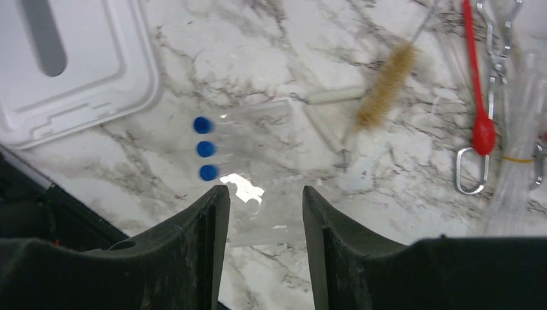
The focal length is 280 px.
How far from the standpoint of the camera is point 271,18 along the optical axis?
284 millimetres

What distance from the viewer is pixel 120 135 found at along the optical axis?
12.40 inches

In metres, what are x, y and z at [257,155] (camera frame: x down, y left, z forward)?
(-0.001, 0.018, 0.296)

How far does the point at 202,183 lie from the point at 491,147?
0.936 ft

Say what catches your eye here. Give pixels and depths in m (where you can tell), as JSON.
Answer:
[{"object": "white lid", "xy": [70, 58], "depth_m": 0.299}, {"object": "red-tipped dropper", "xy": [473, 64], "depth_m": 0.257}, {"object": "tan-bristled wire brush", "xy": [387, 86]}]

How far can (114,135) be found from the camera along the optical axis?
316 mm

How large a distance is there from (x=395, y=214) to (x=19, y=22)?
1.481ft

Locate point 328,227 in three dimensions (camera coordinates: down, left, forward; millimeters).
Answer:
(22, -17, 87)

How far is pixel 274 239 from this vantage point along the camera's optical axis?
0.988 ft

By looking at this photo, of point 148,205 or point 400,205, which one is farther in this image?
point 148,205

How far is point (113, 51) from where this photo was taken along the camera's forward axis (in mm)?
293

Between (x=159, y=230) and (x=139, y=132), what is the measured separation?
257 mm

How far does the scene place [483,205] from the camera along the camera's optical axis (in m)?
0.272

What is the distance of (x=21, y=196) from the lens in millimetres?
324

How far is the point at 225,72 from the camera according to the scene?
29.4 cm

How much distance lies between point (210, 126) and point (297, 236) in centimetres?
15.5

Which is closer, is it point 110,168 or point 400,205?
point 400,205

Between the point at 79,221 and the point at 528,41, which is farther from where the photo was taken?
the point at 79,221
